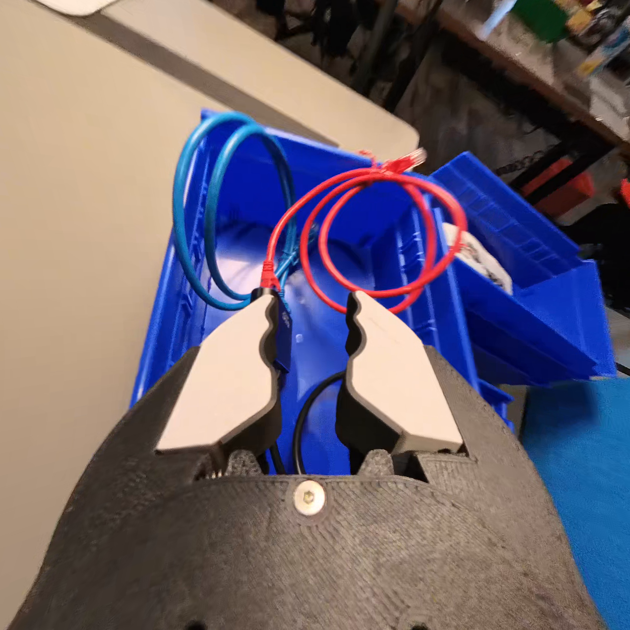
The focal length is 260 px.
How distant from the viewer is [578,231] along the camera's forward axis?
1.765m

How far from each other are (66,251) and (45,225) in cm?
3.1

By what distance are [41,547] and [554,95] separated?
6.330ft

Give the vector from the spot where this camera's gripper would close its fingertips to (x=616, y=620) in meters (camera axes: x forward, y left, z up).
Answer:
(0.101, -0.280, -0.292)

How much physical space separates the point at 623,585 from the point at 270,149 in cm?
51.3

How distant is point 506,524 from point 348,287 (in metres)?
0.161

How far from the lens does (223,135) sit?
0.690ft

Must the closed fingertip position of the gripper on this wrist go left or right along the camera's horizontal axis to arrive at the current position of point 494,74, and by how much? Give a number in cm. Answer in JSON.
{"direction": "right", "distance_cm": 82.2}

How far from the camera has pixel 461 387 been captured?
0.253 ft

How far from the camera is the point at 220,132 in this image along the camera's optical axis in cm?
20.7

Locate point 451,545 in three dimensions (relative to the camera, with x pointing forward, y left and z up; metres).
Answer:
(0.044, -0.023, -0.038)

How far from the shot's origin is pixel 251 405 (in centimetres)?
7.2

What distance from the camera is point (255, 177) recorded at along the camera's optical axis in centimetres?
24.6

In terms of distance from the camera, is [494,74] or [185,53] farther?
[494,74]

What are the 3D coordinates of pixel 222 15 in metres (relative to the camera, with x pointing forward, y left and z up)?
(0.407, 0.142, 0.461)

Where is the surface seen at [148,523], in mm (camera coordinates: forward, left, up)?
(47, 29, -37)

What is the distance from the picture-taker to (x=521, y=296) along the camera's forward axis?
0.489 m

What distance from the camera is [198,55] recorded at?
0.362 meters

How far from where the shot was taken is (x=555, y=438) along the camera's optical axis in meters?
0.399

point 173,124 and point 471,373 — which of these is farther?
point 173,124

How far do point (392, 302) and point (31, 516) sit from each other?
32.3 centimetres

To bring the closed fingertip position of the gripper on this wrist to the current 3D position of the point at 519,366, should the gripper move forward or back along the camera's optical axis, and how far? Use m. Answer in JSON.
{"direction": "forward", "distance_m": 0.225}

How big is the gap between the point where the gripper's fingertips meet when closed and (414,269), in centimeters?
15.9

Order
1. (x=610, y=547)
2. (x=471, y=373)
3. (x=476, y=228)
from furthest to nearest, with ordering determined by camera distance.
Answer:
(x=476, y=228) > (x=610, y=547) > (x=471, y=373)

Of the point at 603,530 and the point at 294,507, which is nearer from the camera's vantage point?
the point at 294,507

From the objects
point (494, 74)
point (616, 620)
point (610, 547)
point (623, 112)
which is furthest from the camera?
point (623, 112)

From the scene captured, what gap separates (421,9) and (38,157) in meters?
1.569
